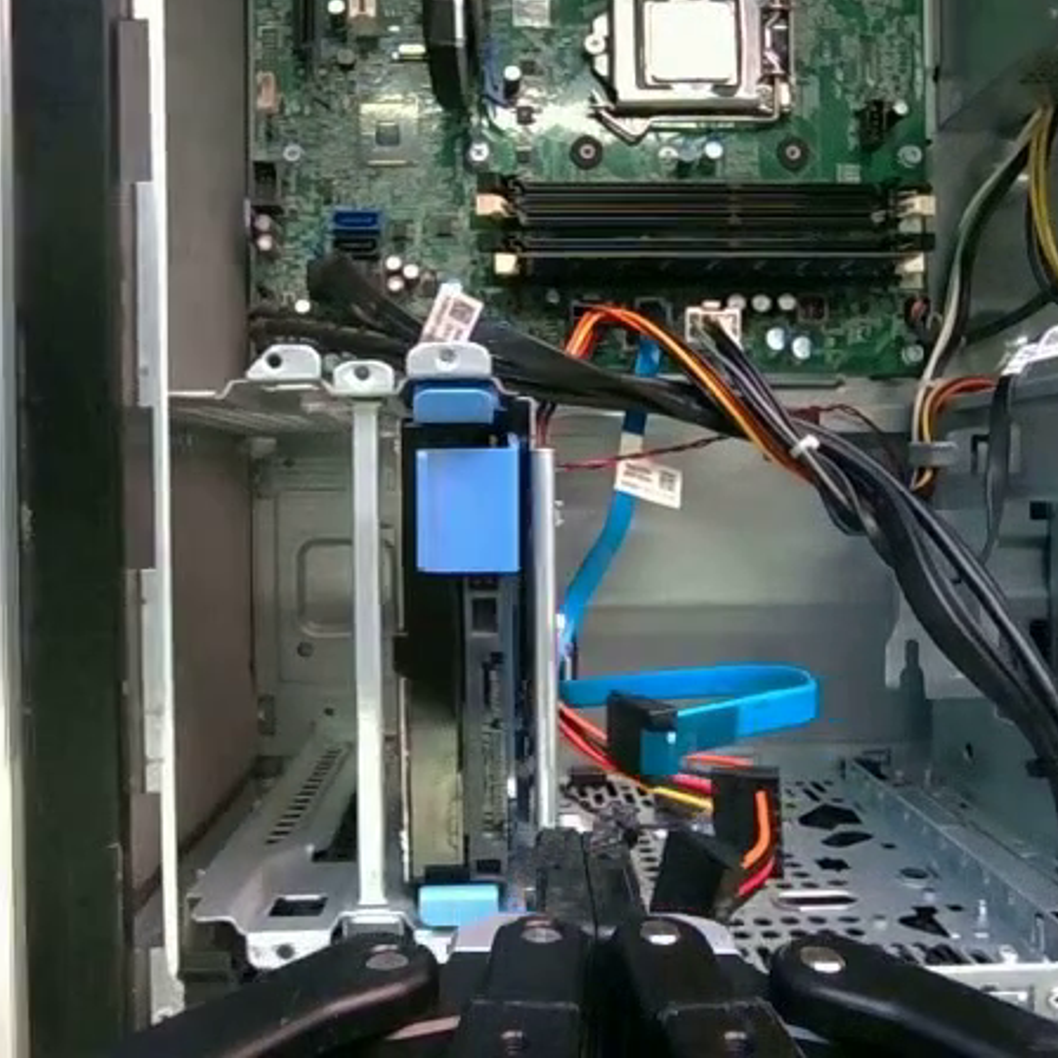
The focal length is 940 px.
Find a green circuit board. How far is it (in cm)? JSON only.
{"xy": [350, 131], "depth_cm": 33.1}
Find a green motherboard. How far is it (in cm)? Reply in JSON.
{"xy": [686, 126], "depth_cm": 33.3}
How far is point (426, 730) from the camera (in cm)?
20.1
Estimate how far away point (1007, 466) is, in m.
0.272
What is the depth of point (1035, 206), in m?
0.317
